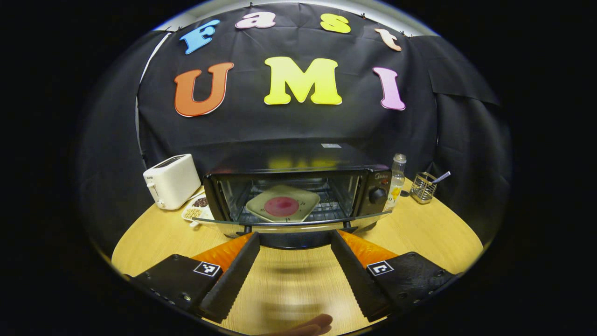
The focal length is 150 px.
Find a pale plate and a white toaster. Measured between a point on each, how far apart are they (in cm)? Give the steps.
Pale plate: pixel (308, 199), depth ≈ 34.6 cm
White toaster: pixel (173, 181), depth ≈ 35.0 cm
Gap across the image ≈ 41.6 cm
Depth gap = 35.0 − 34.6 = 0.4 cm
Straight-line distance = √(gap across the image² + depth gap²) = √(41.6² + 0.4²) = 41.6 cm
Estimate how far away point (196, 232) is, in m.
0.292
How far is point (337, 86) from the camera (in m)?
0.511
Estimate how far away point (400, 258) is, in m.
0.062
